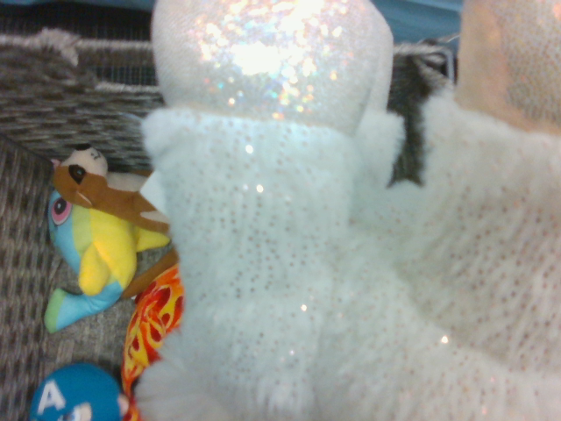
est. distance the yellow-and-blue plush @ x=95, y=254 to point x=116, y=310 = 7.4 centimeters
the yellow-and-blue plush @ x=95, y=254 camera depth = 49.1 centimeters
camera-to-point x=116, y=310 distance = 53.4 centimeters
